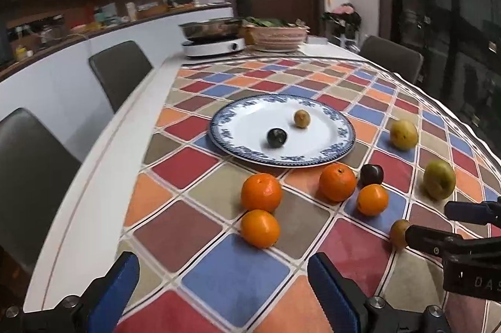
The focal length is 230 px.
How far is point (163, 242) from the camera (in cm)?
21.6
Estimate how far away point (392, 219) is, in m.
0.198
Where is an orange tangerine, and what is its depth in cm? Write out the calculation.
Position in the image: (260, 229)
Opposite edges: (241, 219), (278, 238)
Size in the image = √((278 − 241)² + (238 − 219)²) = 42 px
Physical size ≈ 3.5 cm
Distance from the camera = focal length × physical size / size in the image = 230 × 3.5 / 42 = 19.2 cm
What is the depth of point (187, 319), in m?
0.161
